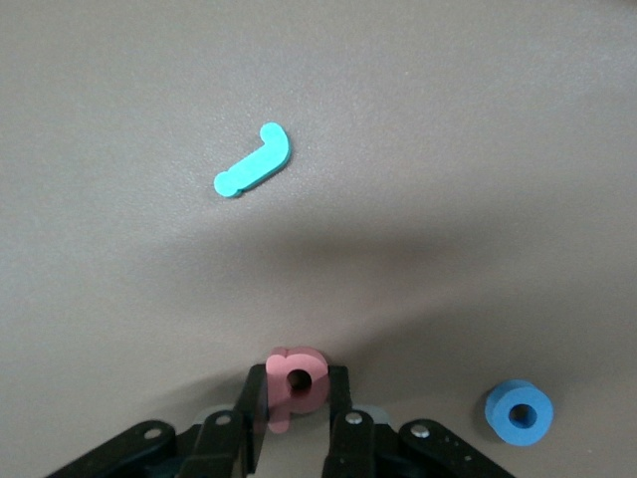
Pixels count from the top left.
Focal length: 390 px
- Who's farther from the camera here, the spot at pixel (458, 227) or the spot at pixel (404, 427)?
a: the spot at pixel (458, 227)
b: the spot at pixel (404, 427)
- a
